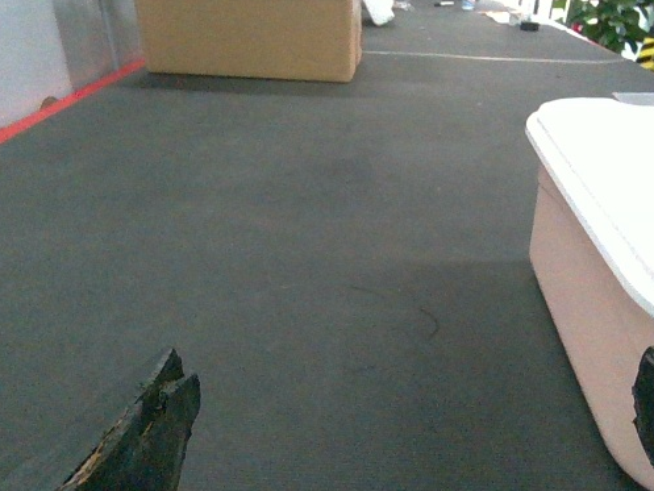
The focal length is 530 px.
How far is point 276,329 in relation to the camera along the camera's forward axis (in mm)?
443

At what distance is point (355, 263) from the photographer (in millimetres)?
527

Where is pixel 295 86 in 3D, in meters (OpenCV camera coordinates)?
(-0.066, -0.334, 1.123)

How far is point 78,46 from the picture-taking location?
1.103m

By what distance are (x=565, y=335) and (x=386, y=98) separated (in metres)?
0.754

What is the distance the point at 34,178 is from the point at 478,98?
31.53 inches

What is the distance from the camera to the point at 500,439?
1.123 ft

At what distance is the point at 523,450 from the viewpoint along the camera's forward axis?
13.13 inches

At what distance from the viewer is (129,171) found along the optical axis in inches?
29.05

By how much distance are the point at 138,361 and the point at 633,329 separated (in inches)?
13.43

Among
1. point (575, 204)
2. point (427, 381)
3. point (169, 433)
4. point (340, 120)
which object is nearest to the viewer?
point (169, 433)

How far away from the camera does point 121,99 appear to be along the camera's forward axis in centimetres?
103.4

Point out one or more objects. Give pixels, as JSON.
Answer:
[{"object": "box", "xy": [579, 279]}]

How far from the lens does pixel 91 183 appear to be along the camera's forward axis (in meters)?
0.703

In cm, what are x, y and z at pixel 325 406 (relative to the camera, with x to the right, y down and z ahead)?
(-0.1, 11.2, 37.0)

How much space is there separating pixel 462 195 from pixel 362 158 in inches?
6.87

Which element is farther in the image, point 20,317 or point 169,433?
point 20,317

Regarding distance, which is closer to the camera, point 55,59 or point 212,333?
point 212,333
